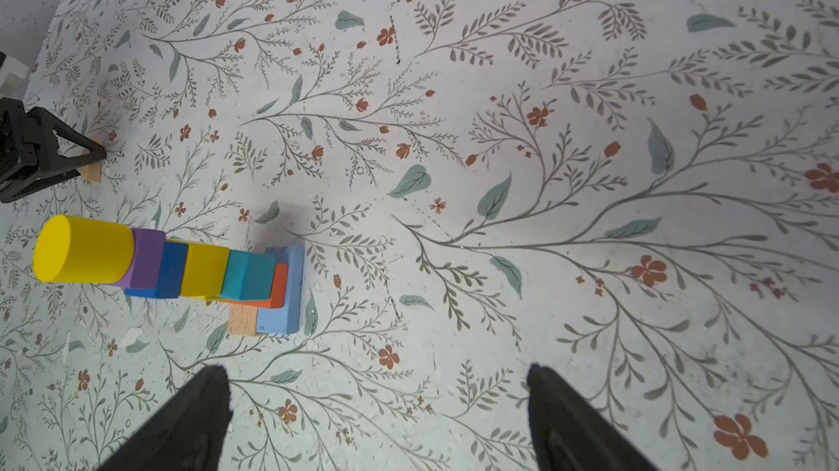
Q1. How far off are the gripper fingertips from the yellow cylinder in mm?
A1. 158 millimeters

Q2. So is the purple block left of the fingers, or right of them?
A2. Left

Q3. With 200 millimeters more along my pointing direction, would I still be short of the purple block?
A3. No

